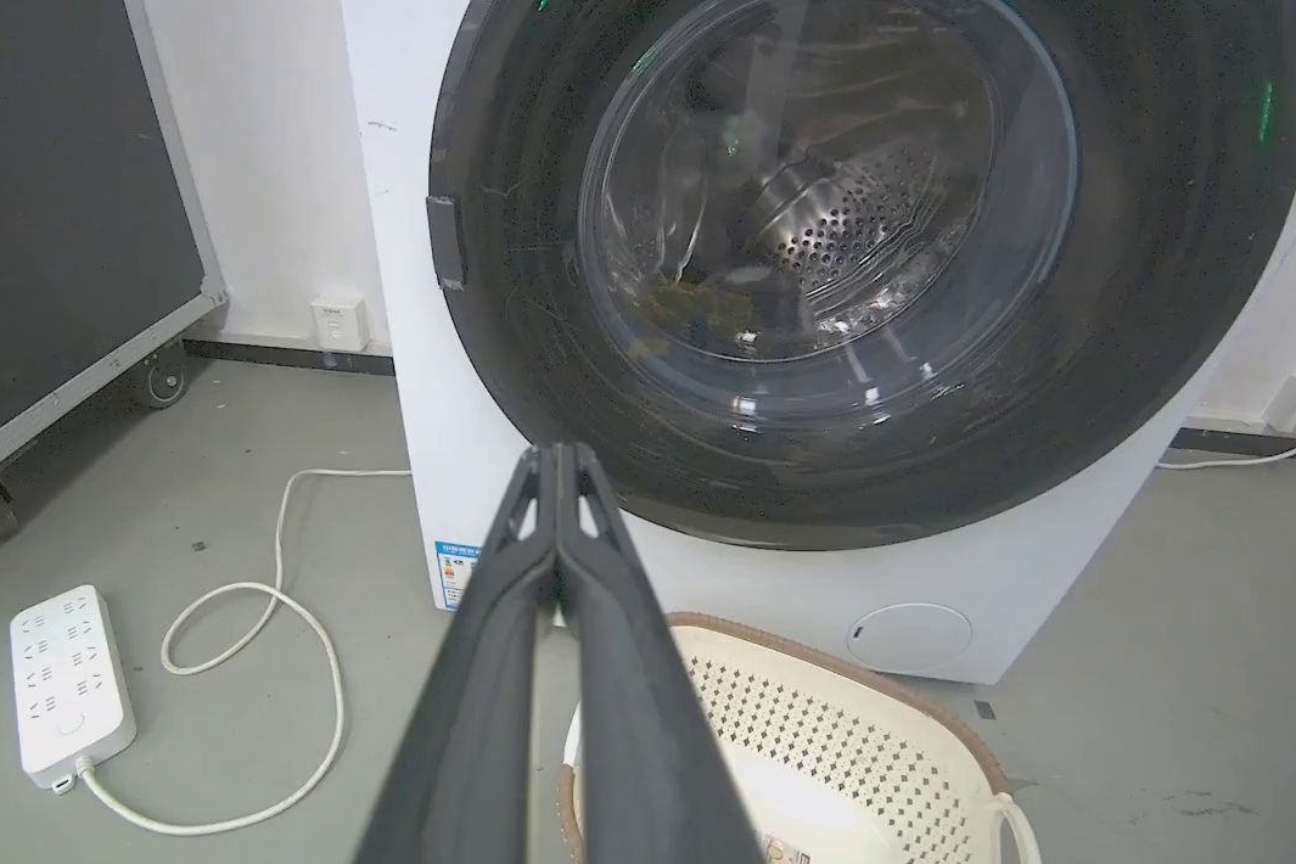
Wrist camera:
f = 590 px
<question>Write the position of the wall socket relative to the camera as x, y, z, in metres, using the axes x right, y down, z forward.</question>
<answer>[-0.425, -0.208, 1.133]</answer>
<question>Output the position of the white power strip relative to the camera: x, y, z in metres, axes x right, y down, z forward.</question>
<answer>[-0.526, 0.278, 0.613]</answer>
